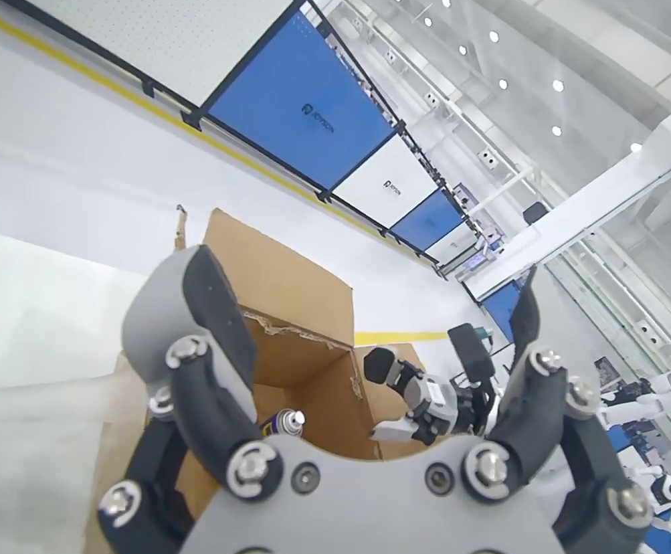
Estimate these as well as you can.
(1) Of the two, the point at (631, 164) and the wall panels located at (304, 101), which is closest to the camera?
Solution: wall panels located at (304, 101)
